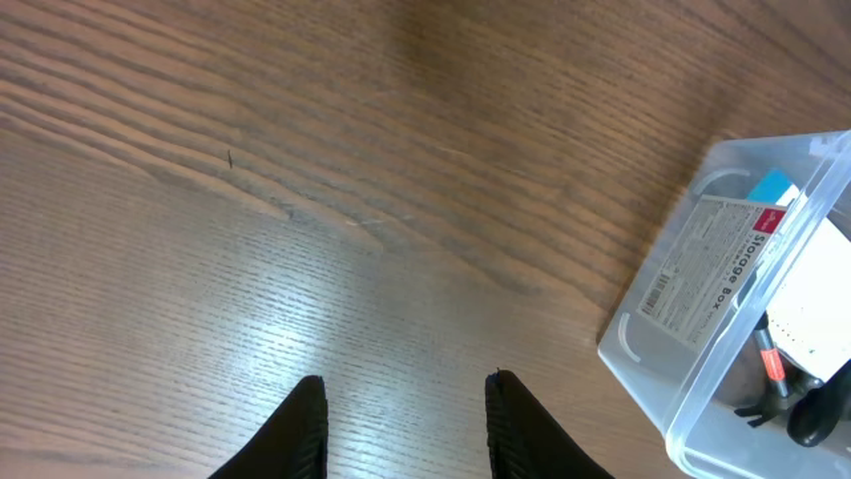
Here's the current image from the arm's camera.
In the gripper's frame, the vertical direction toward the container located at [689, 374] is down.
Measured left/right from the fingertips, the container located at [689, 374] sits 127mm to the right.
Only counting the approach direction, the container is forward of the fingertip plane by 88mm.
